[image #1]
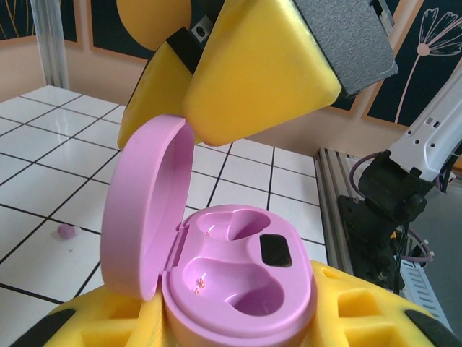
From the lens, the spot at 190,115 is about 7.5 centimetres away.
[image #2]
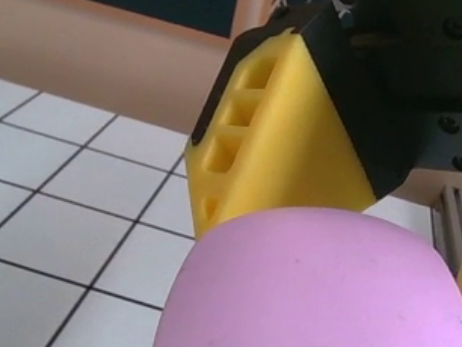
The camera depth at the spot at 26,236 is 53.1 centimetres.
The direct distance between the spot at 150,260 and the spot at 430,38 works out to 41.6 centimetres.
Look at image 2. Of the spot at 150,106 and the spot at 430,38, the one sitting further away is the spot at 150,106.
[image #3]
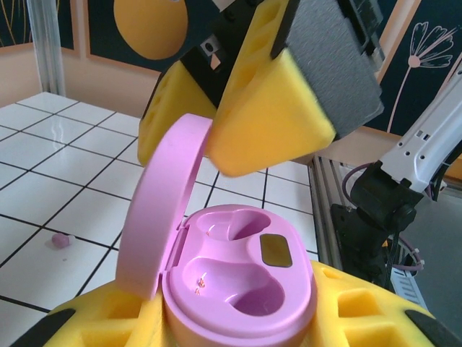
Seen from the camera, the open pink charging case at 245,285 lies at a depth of 7.1 centimetres.
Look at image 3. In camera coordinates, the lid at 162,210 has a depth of 6.0 centimetres.
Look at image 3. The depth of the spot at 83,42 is 70.4 centimetres.
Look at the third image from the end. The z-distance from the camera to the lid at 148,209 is 5.6 centimetres.
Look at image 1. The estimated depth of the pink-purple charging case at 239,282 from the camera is 7.1 centimetres.
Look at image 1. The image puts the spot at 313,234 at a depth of 46.9 centimetres.
